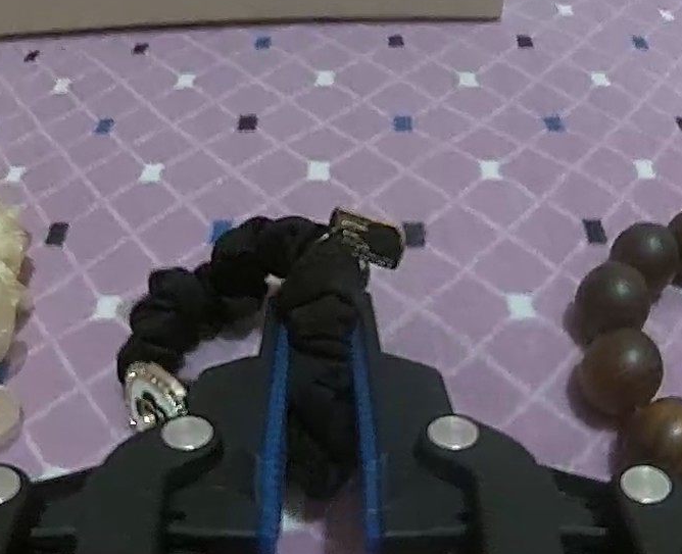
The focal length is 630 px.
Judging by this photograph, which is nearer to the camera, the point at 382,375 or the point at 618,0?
the point at 382,375

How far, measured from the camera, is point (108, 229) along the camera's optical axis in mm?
177

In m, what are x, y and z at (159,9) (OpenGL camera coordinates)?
(-0.077, 0.111, -0.240)

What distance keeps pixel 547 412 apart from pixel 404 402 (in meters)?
0.06

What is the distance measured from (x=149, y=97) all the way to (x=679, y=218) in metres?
0.18

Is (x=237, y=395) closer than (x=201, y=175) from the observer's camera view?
Yes

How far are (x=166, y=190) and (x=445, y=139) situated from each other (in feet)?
0.29

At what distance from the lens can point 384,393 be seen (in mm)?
91

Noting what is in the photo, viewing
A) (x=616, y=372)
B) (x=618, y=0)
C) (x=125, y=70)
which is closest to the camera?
(x=616, y=372)

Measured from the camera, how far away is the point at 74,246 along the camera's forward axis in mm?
174

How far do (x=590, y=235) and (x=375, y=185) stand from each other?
0.214 feet

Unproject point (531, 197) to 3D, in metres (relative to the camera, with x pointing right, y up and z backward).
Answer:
(0.056, 0.022, -0.180)

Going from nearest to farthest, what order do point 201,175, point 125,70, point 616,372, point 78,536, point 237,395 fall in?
point 78,536 → point 237,395 → point 616,372 → point 201,175 → point 125,70

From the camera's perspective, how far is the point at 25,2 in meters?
0.23

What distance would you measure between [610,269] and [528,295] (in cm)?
2.3

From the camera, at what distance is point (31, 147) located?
202mm

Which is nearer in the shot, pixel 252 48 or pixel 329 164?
pixel 329 164

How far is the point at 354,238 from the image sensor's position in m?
0.12

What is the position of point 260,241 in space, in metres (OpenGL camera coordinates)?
(-0.017, 0.007, -0.130)

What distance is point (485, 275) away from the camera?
0.16 metres

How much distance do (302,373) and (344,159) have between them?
97mm

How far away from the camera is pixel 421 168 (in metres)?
0.19

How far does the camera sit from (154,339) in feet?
0.45
